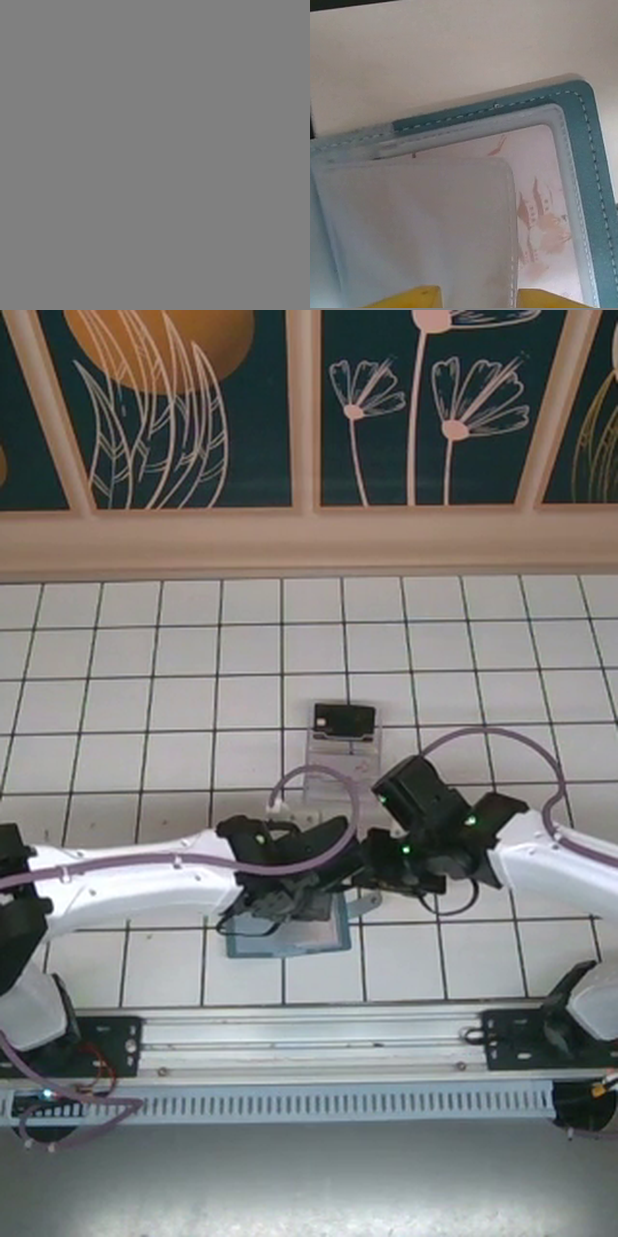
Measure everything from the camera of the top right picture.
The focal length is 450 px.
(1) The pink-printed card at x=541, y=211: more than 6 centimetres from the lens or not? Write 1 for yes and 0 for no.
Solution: 1
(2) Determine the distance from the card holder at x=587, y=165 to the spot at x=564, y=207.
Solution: Approx. 1.4 centimetres
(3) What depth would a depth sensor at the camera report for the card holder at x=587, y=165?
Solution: Approx. 13.3 centimetres
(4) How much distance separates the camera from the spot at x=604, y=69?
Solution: Approx. 13.2 centimetres
